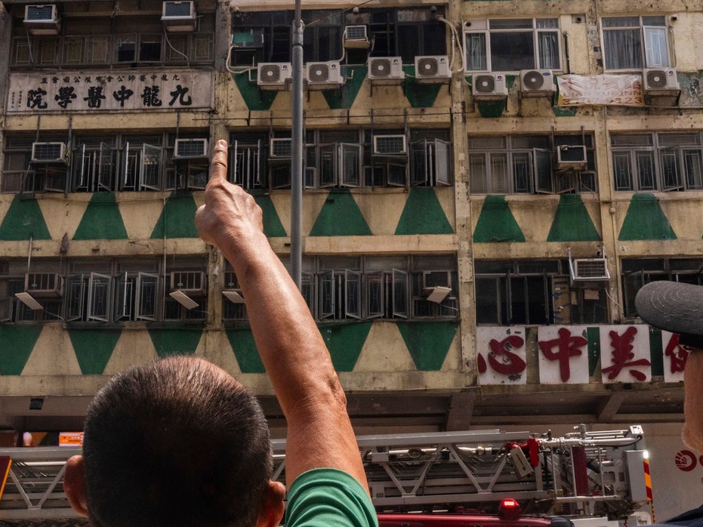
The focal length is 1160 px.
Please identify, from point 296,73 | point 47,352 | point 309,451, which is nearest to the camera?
point 309,451

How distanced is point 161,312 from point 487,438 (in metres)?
9.80

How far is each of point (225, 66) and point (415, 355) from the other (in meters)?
7.12

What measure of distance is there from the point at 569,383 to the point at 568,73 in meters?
6.45

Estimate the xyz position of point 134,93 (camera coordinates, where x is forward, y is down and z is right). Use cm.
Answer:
(2361, -347, -445)

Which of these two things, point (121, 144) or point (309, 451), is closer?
point (309, 451)

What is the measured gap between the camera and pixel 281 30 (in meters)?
23.9

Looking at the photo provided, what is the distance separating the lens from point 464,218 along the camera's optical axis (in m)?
22.6

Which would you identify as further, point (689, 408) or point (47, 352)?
point (47, 352)

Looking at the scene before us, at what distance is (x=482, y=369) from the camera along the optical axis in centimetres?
2161

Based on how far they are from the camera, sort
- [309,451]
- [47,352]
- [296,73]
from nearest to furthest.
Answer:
[309,451] → [296,73] → [47,352]

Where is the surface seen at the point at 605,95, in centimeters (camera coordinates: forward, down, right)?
(2338, -337, 510)

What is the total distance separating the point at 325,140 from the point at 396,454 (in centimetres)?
1017

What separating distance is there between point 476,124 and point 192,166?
5.78 meters

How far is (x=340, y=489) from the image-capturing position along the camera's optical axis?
5.69ft

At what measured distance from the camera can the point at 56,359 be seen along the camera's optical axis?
22.0 m

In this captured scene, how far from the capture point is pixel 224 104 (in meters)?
23.4

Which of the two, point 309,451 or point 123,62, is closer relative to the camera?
point 309,451

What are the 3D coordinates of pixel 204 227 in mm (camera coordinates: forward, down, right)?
(2193, -68, -280)

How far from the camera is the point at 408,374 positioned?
21.6m

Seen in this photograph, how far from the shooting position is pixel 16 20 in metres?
24.0

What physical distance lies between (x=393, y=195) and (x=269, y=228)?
2.54m

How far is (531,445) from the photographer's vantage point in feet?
46.3
